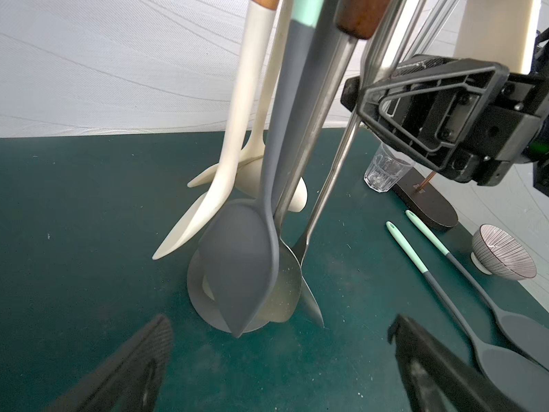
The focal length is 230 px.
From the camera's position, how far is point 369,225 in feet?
1.497

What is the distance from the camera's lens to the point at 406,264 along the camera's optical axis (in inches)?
16.59

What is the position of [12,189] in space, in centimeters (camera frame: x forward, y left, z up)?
(31.3, 34.1, 2.1)

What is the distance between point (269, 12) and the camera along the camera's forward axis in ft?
0.361

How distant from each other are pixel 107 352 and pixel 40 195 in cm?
22.3

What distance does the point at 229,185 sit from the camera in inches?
7.39

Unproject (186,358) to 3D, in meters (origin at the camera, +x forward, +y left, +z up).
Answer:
(0.256, 0.094, -0.153)

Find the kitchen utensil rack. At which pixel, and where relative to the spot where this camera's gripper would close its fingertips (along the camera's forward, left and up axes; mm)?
[195, 285], offset (203, 103, -46)

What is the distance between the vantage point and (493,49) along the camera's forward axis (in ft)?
0.441

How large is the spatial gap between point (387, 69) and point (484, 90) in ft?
0.166

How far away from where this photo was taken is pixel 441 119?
0.130m

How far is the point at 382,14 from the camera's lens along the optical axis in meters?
0.083

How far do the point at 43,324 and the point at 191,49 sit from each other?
1.307 ft

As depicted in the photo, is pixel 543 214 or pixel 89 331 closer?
pixel 89 331

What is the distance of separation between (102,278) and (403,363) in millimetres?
315

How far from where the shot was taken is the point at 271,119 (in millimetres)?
128

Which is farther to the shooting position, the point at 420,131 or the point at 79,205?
the point at 79,205

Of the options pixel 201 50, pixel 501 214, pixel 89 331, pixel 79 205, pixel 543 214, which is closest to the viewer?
pixel 89 331
